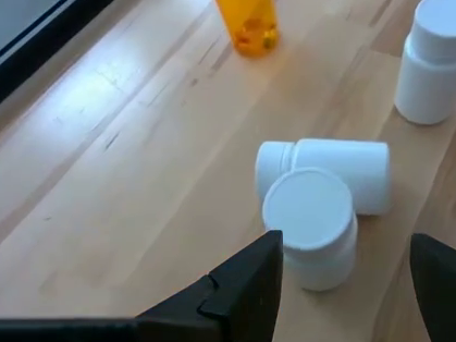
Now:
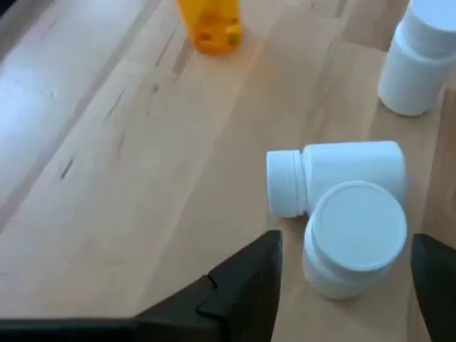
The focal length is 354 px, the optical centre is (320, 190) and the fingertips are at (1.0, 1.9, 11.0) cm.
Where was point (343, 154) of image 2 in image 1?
[330, 149]
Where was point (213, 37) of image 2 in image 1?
[251, 41]
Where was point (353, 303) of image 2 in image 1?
[327, 294]
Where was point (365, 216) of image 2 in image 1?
[313, 200]
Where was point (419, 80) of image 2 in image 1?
[425, 86]
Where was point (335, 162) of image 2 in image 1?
[322, 157]
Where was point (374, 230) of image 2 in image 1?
[319, 213]
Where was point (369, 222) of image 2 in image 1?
[316, 206]
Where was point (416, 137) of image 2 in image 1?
[425, 147]
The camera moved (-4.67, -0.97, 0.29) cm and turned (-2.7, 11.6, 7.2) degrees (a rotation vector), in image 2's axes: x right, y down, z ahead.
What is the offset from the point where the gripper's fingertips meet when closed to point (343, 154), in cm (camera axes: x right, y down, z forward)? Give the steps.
In image 1: (330, 149)
Lens distortion: small
With the camera's turn undone = (330, 149) rotated by (2.7, -11.6, -7.2) degrees = (251, 135)
Shift in x = 251 − 343 = -92 px
Pixels from centre = 251 − 320 = -69 px
Depth = (focal length × move right − pixels from centre × move ahead) ÷ shift = (354 × (-4.67) − (-69) × 0.29) ÷ (-92) = (-1653.18 − (-20.01)) ÷ (-92) = -1633.17 ÷ (-92) = 17.8 cm
Right of the camera = (x − centre x) × depth ÷ focal length = (343 − 320) × 17.8 ÷ 354 = 1.2 cm
Down from the camera = (y − centre y) × depth ÷ focal length = (154 − 190) × 17.8 ÷ 354 = -1.8 cm
From the fingertips = (right, down, depth) − fingertips = (1.2, -1.8, 17.8) − (1.0, 1.9, 11.0) = (0.2, -3.7, 6.8) cm
Would the fingertips close on that exact spot? no
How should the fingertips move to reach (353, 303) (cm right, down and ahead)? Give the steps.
In image 1: (327, 294)
Lens distortion: small
With the camera's turn undone = (327, 294) rotated by (2.7, -11.6, -7.2) degrees = (267, 280)
Shift in x = 267 − 353 = -86 px
Pixels from centre = 267 − 320 = -53 px
Depth = (focal length × move right − pixels from centre × move ahead) ÷ shift = (354 × (-4.67) − (-53) × 0.29) ÷ (-86) = (-1653.18 − (-15.37)) ÷ (-86) = -1637.81 ÷ (-86) = 19.0 cm
Right of the camera = (x − centre x) × depth ÷ focal length = (353 − 320) × 19.0 ÷ 354 = 1.8 cm
Down from the camera = (y − centre y) × depth ÷ focal length = (303 − 190) × 19.0 ÷ 354 = 6.1 cm
From the fingertips = (right, down, depth) − fingertips = (1.8, 6.1, 19.0) − (1.0, 1.9, 11.0) = (0.8, 4.2, 8.0) cm
Would the fingertips close on that exact spot? no
